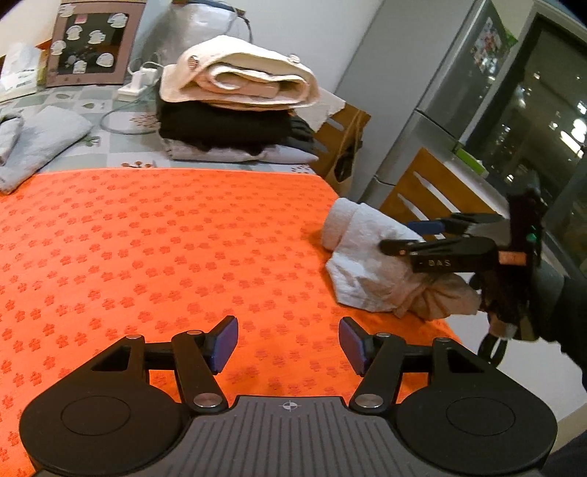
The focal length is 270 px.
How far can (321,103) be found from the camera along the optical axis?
3.397 feet

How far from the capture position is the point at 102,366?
0.219 ft

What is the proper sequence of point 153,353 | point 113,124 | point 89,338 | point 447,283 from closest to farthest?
point 153,353 → point 89,338 → point 447,283 → point 113,124

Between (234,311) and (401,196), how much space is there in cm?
96.5

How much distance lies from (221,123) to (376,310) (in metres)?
0.35

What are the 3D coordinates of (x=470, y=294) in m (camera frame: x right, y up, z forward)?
(0.198, -0.043, 0.252)

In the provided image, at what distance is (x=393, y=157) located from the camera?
1.11 meters

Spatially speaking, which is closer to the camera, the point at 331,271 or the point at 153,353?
the point at 153,353

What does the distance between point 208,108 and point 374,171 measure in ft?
3.27

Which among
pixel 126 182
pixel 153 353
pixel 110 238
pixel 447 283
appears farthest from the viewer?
pixel 126 182

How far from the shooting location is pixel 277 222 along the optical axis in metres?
0.38

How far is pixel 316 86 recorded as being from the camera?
40.4 cm

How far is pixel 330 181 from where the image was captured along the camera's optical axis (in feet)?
3.05

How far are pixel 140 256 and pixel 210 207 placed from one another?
124 mm

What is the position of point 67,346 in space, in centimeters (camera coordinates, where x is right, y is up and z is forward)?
(-17.4, -7.1, 15.4)

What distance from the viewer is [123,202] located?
0.29 m

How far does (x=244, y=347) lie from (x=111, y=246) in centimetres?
16.8

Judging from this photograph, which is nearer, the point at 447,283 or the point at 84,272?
the point at 84,272

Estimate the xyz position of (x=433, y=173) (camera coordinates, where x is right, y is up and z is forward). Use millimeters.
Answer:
(550, 314, 915)

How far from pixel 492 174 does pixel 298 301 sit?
1.62 metres

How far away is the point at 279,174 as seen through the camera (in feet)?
1.60

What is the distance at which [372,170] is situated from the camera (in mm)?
1207

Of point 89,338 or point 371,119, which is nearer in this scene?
point 89,338
